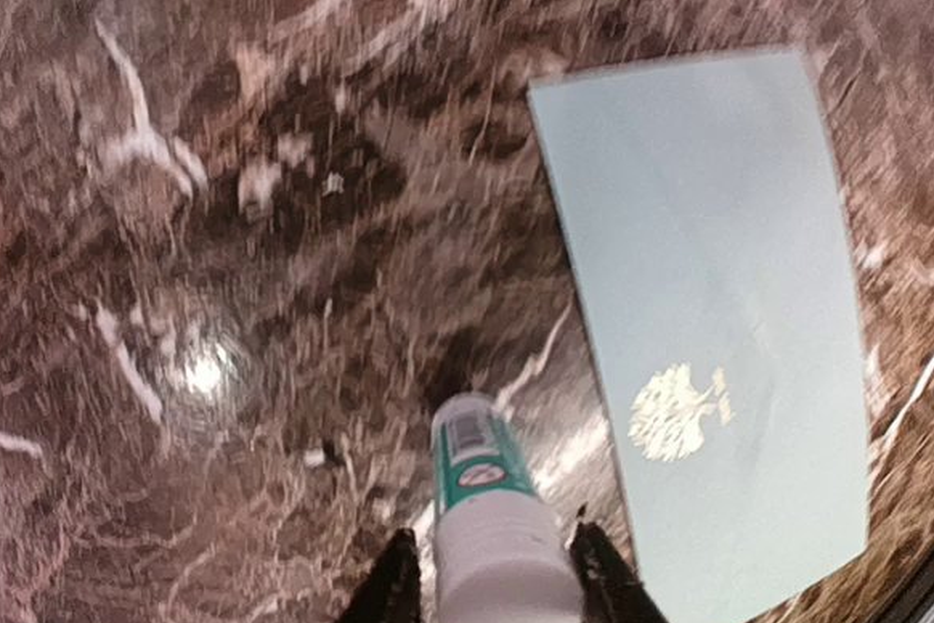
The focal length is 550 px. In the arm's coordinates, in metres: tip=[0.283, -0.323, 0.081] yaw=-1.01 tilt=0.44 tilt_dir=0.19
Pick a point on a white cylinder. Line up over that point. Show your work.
White cylinder: pixel (507, 580)
Going straight down, the gripper lands at: (498, 550)
Error right in the image ~ -0.002 m
Error up in the image ~ 0.005 m (as if seen from straight overhead; perspective puts the point's pixel below the landing spot)
Image right, in the arm's axes = (cos(yaw), sin(yaw)) = (cos(-1.01), sin(-1.01)) = (0.532, -0.847)
Image up, in the arm's axes = (-sin(yaw), cos(yaw)) = (0.847, 0.532)
Move = error right * image right + error up * image up = -0.002 * (0.532, -0.847) + 0.005 * (0.847, 0.532) = (0.003, 0.004) m
Goal = tip + move = (0.283, -0.323) + (0.003, 0.004) = (0.286, -0.319) m
Length of the move = sqrt(0.003**2 + 0.004**2) = 0.005 m
Lined up before the move (within 0.02 m)? 0.005 < 0.02, so yes
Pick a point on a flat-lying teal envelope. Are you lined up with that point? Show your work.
Flat-lying teal envelope: pixel (694, 167)
Going straight down, the gripper lands at: (498, 550)
Error right in the image ~ 0.077 m
Error up in the image ~ 0.081 m
Image right, in the arm's axes = (cos(yaw), sin(yaw)) = (cos(-1.01), sin(-1.01)) = (0.532, -0.847)
Image up, in the arm's axes = (-sin(yaw), cos(yaw)) = (0.847, 0.532)
Move = error right * image right + error up * image up = 0.077 * (0.532, -0.847) + 0.081 * (0.847, 0.532) = (0.110, -0.022) m
Goal = tip + move = (0.283, -0.323) + (0.110, -0.022) = (0.393, -0.345) m
Length of the move = sqrt(0.110**2 + (-0.022)**2) = 0.112 m
Lined up (within 0.02 m)? 0.112 >= 0.02, so no
